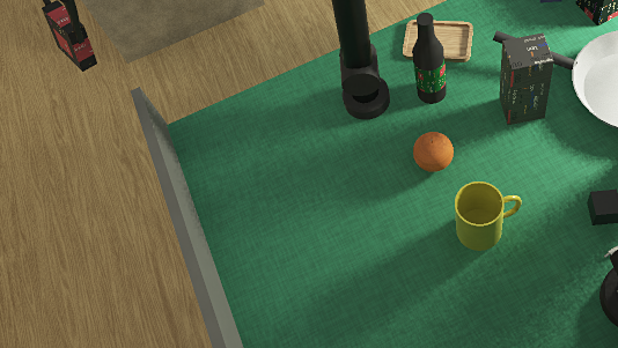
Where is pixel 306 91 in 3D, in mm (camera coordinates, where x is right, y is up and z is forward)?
(-6, 175, 1438)

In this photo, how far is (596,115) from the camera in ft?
3.994

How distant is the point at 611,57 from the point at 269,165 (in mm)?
733

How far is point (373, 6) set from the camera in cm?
232.2

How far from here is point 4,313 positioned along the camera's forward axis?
2.065m

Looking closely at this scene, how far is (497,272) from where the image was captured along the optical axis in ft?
3.839

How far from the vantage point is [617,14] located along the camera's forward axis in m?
1.356

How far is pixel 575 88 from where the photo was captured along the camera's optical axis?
1252 mm

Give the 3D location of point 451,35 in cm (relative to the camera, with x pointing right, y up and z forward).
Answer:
(30.9, 30.0, 142.4)

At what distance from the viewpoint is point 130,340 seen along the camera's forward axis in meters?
1.941

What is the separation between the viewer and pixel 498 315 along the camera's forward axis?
113.7 cm

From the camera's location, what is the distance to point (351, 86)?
50.29 inches

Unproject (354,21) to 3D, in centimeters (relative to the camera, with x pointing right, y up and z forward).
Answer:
(7.8, 26.0, 113.4)
